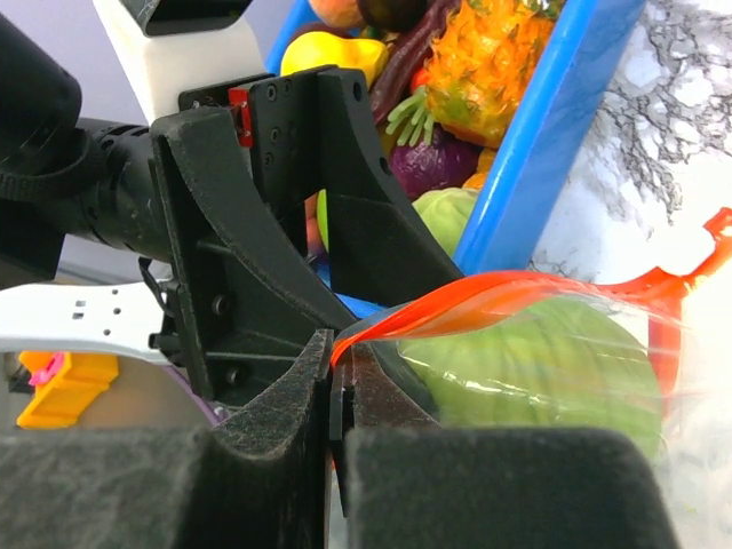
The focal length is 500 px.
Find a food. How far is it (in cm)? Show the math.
Pixel: (317, 50)
Edges: (284, 51), (385, 63)
Size in the image = sqrt((385 - 284)^2 + (63 - 51)^2) = 102 px
True size: about 8.1 cm
Distance = focal length * true size / size in the image = 500 * 8.1 / 102 = 39.7 cm
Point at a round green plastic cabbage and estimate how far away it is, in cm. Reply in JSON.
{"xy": [553, 368], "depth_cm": 14.7}
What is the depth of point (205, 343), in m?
0.162
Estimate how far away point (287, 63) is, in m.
0.387
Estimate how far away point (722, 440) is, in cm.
28.0
